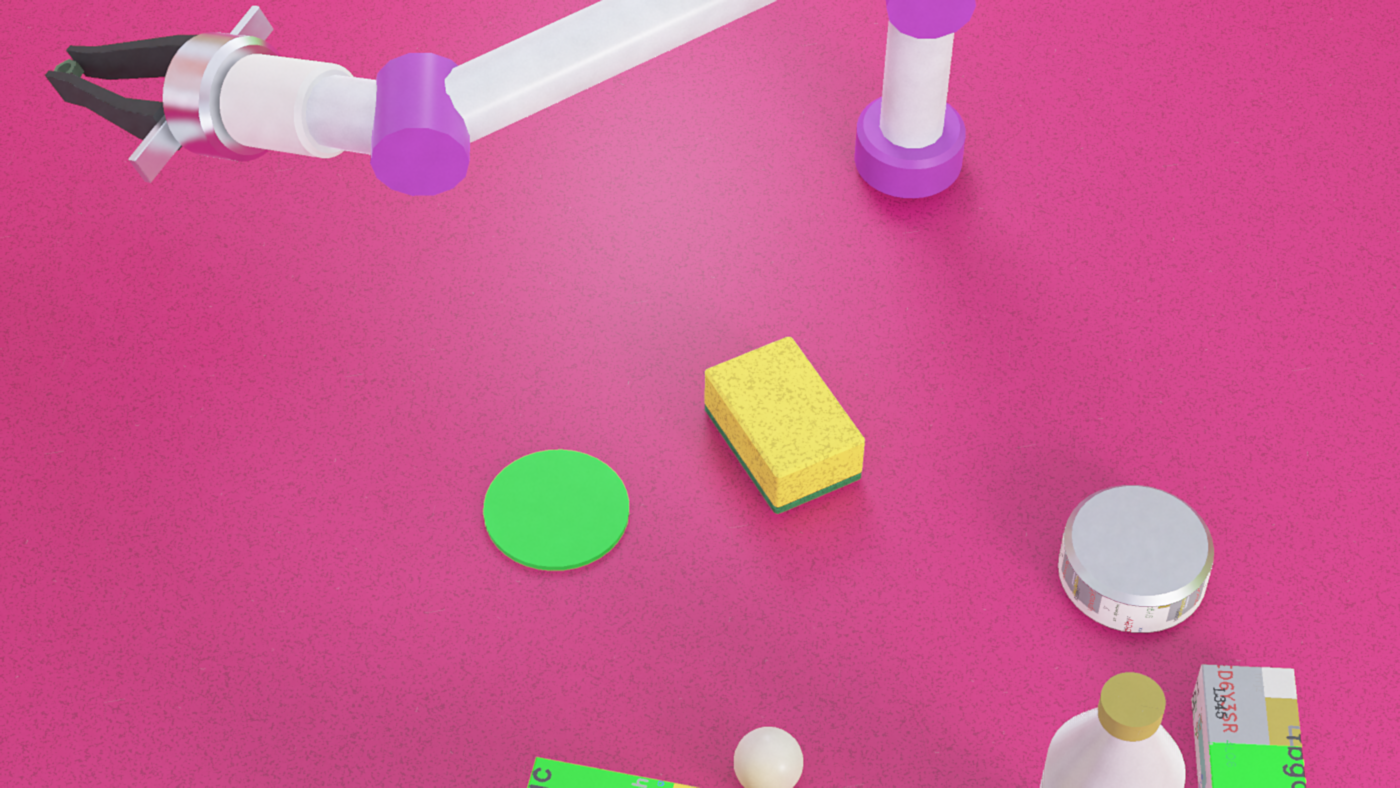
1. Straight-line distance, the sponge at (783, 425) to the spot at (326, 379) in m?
0.29
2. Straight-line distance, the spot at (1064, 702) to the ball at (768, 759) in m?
0.18
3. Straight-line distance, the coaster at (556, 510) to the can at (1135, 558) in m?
0.34
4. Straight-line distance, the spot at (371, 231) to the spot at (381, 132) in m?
0.26
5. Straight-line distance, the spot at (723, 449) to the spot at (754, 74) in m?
0.32
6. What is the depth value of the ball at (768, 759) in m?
1.37
